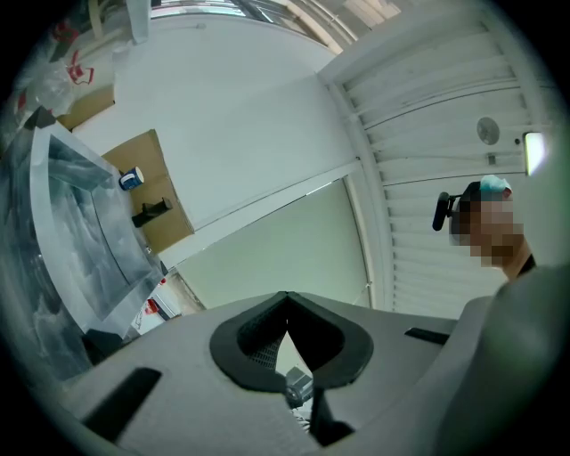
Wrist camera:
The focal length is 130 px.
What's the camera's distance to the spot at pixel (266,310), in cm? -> Maybe 7.9 cm.
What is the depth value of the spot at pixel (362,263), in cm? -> Roughly 179.4 cm from the viewpoint.
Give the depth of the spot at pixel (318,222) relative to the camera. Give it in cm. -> It's 129.4 cm away.
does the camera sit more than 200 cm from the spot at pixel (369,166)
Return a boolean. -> False
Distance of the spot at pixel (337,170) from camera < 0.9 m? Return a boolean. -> False
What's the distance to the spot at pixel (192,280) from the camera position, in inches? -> I'd estimate 28.7 in.
